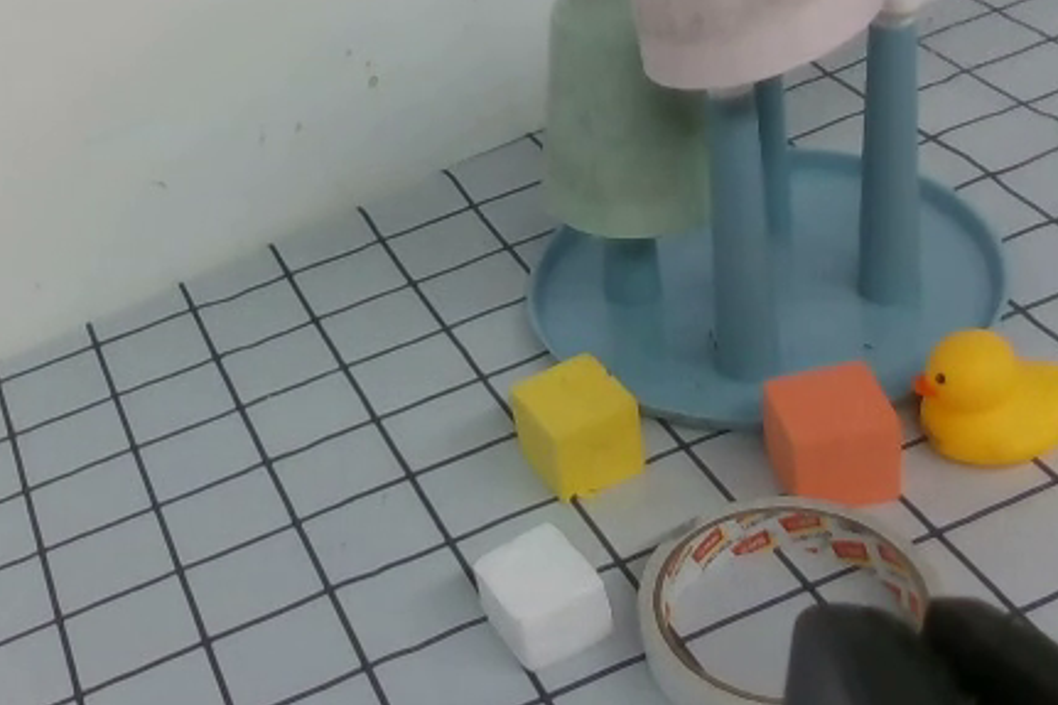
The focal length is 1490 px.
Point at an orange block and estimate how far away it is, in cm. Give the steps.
Pixel: (830, 426)
Edge pixels: (818, 369), (847, 501)
Apparent size = √((847 − 818)² + (501 − 369)²) = 135 px
Real size ≈ 4.6 cm
Depth = focal length × real size ÷ apparent size = 1490 × 4.6 ÷ 135 = 50.8 cm
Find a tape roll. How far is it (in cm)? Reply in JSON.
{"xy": [754, 526], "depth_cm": 50.1}
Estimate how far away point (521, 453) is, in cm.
56.6
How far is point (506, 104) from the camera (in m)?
0.738
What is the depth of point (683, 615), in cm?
49.0
